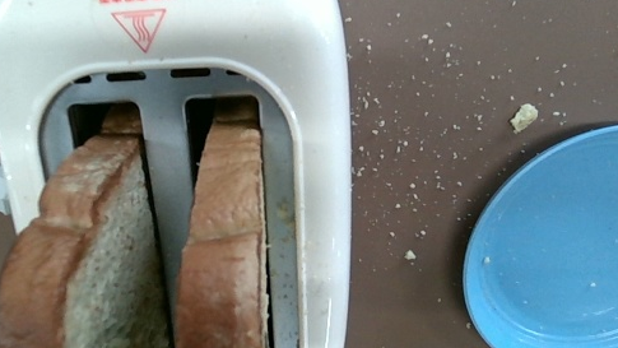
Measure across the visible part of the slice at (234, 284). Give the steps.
Actual size ≈ 2.0 cm
Edge pixels: (179, 284), (265, 284)
Apparent size = 265 - 179 = 86 px
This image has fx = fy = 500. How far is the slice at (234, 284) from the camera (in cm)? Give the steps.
Distance = focal length · actual size / apparent size = 500 · 2.0 / 86 = 11.6 cm
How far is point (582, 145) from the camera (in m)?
0.314
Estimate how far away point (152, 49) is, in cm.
15.8
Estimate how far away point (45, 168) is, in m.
0.175
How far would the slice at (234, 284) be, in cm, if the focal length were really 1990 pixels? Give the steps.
Distance = focal length · actual size / apparent size = 1990 · 2.0 / 86 = 46.3 cm
